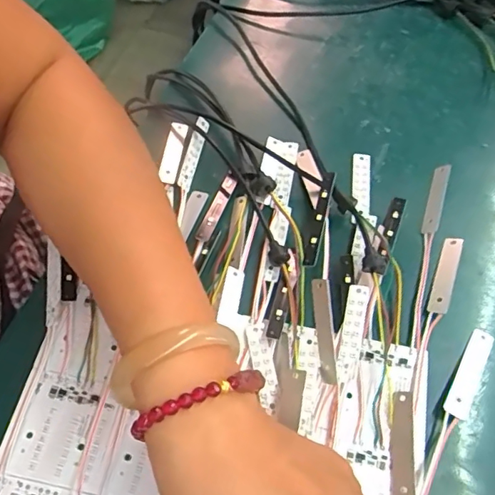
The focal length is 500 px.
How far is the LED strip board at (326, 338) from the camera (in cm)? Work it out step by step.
Edges: (319, 278), (329, 384)
Actual size ≈ 6.0 cm
Size in pixels = √((329 − 319)² + (384 − 278)²) = 106 px
Depth = focal length × actual size ÷ size in pixels = 500 × 6.0 ÷ 106 = 28.3 cm
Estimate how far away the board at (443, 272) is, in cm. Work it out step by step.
Edges: (454, 238), (435, 313)
Actual size ≈ 5.0 cm
Size in pixels = √((454 − 435)² + (313 − 238)²) = 77 px
Depth = focal length × actual size ÷ size in pixels = 500 × 5.0 ÷ 77 = 32.5 cm
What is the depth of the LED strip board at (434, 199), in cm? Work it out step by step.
Edges: (443, 165), (428, 234)
Actual size ≈ 5.0 cm
Size in pixels = √((443 − 428)² + (234 − 165)²) = 71 px
Depth = focal length × actual size ÷ size in pixels = 500 × 5.0 ÷ 71 = 35.2 cm
